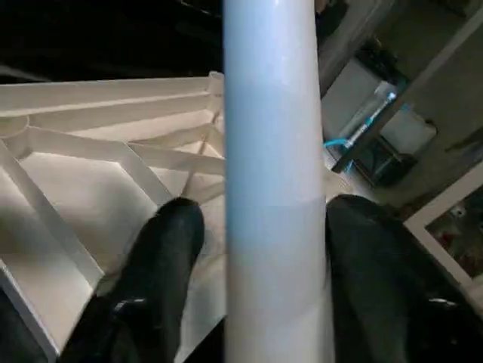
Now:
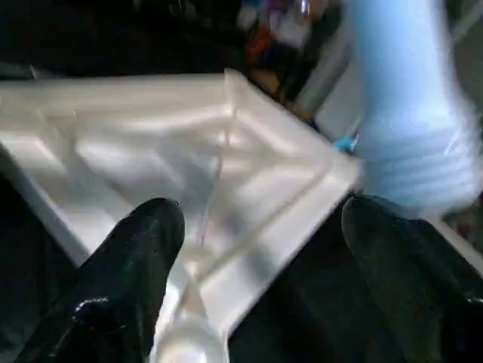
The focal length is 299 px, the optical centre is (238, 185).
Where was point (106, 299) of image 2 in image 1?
on the gripper
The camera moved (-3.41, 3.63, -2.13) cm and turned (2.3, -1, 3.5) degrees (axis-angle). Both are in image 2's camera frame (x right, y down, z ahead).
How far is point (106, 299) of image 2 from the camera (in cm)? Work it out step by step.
Match in image 1: it moves with the camera, so can't triangulate
Depth by eye ≈ 6.0 cm
